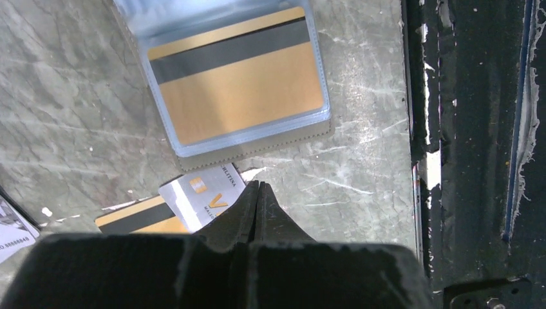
[INFO] required jaw opening for the gold credit card at (235, 73): 5.4 cm
[INFO] depth of the gold credit card at (235, 73): 15.1 cm
[INFO] object length the gold credit card at (235, 73): 8.6 cm
